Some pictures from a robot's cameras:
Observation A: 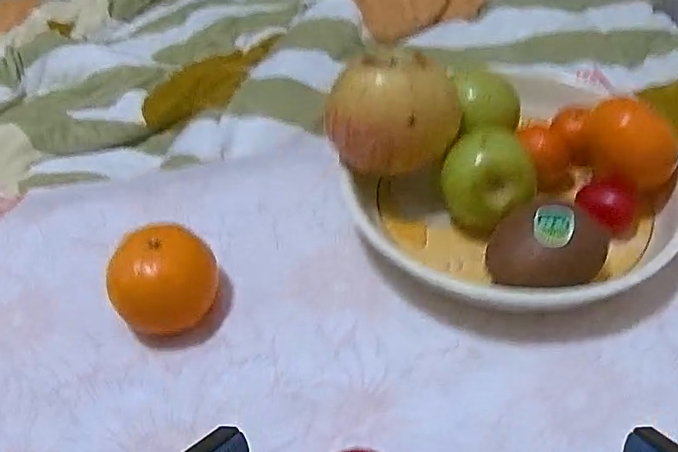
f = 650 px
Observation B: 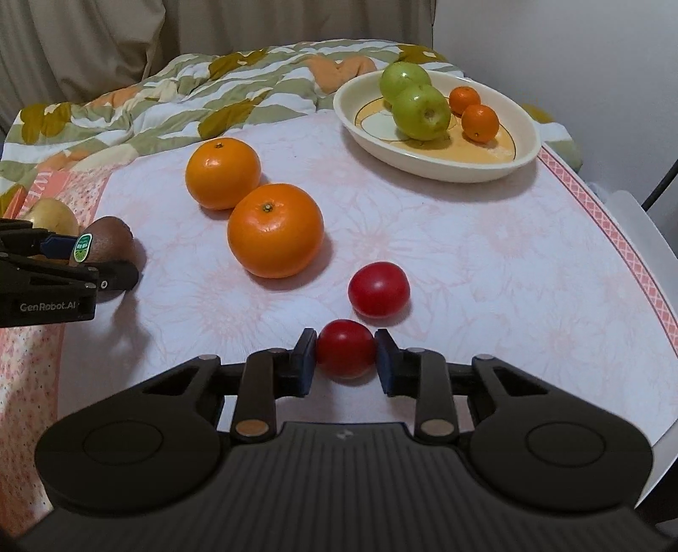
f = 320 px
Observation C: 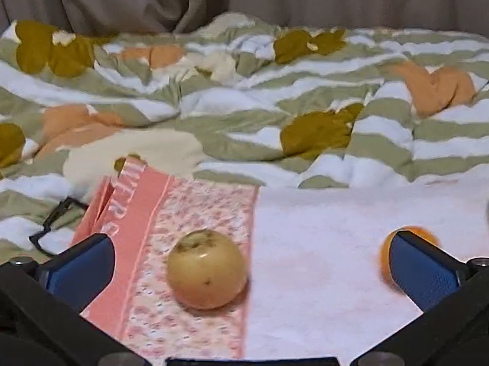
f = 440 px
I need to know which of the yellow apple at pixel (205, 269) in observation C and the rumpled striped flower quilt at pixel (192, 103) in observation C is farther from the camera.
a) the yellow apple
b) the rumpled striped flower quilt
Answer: b) the rumpled striped flower quilt
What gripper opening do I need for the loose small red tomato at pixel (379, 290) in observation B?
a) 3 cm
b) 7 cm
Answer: a) 3 cm
